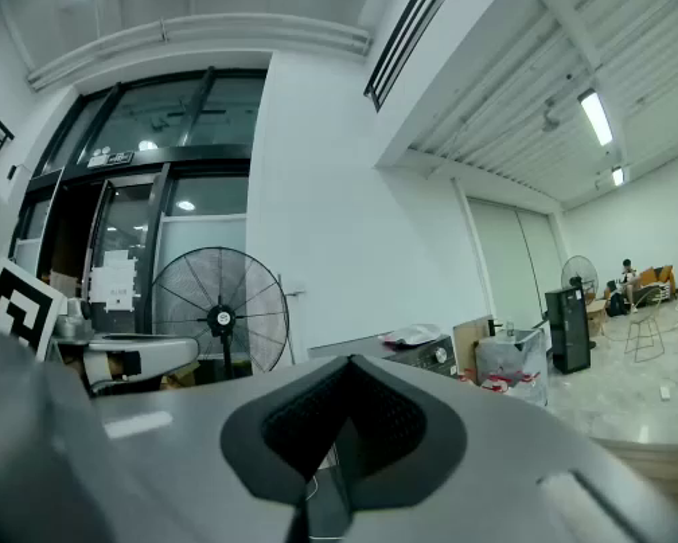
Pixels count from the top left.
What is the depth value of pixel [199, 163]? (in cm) 168.6 centimeters
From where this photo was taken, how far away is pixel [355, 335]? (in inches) 58.1 inches
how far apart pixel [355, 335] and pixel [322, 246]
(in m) 0.716 meters
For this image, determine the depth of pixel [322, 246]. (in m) 1.548 meters
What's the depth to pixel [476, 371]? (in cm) 159.4 centimeters
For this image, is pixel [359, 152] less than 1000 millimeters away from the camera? no
